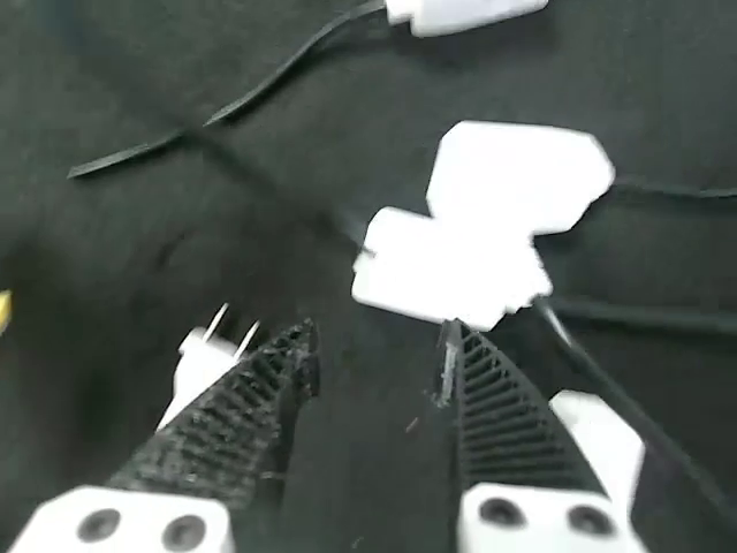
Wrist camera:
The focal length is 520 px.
Q1. Could you estimate how far the spot at pixel <313, 439> is from the camera? Answer in a sentence.
A1. It's 7.6 inches away.

Q2. Estimate, in the real 3D scene, the distance from the spot at pixel <313, 439> to the spot at pixel <53, 449>. Answer in a sentence.
A2. That's roughly 3.9 inches.

Q3. Depth of the spot at pixel <666, 416> from the viewer? Tell me briefly.
A3. 7.4 inches or so.

Q4. Could you estimate how far the spot at pixel <54, 96> is from the camera? Tell me briefly.
A4. 7.6 inches or so.

Q5. How far into the scene is the spot at pixel <714, 235>, counting from the camera? Tell me briefly.
A5. About 7.3 inches from the camera.

Q6. the depth at the spot at pixel <485, 313>? Tell me briefly.
A6. 6.8 inches from the camera.

Q7. the depth at the spot at pixel <53, 449>? Tell me briefly.
A7. About 7.7 inches from the camera.

Q8. Tell me the distance from the viewpoint to the spot at pixel <227, 43>. Tell me briefly.
A8. Close to 7.4 inches.

